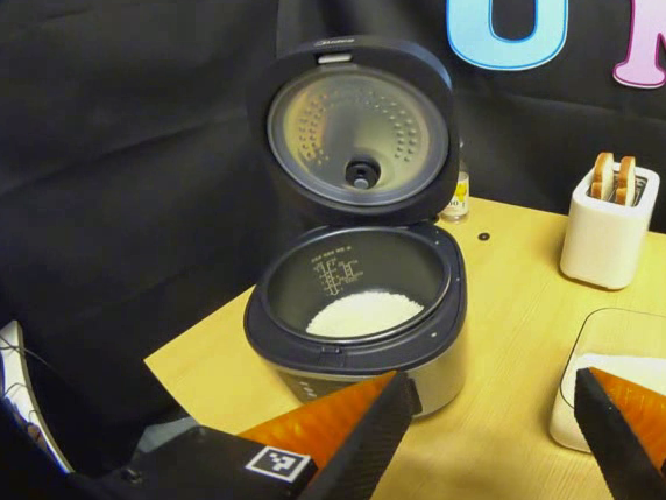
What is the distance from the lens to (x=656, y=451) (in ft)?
0.186

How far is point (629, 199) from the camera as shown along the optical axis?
403 mm

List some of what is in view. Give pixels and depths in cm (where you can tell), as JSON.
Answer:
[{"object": "rice cooker", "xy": [354, 310], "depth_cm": 50.8}, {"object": "small bottle", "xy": [459, 199]}, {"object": "white toaster", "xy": [608, 229], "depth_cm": 41.5}]

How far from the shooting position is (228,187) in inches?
40.55

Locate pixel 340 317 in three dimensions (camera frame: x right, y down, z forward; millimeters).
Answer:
(6, 101, 499)

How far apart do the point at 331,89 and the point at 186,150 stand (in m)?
0.692

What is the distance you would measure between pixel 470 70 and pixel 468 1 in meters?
0.197

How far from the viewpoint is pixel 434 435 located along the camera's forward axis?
365 mm

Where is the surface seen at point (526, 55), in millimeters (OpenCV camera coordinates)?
(375, -475, 610)

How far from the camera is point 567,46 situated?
1.766ft

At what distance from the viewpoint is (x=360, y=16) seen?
818 millimetres

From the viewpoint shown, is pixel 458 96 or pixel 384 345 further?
pixel 458 96

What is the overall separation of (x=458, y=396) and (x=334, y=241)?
0.878 feet

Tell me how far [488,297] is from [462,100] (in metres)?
0.530

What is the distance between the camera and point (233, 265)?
110.3 cm

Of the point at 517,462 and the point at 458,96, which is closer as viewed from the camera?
the point at 517,462

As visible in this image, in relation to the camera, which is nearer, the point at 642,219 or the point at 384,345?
the point at 384,345

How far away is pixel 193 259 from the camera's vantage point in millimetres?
1008
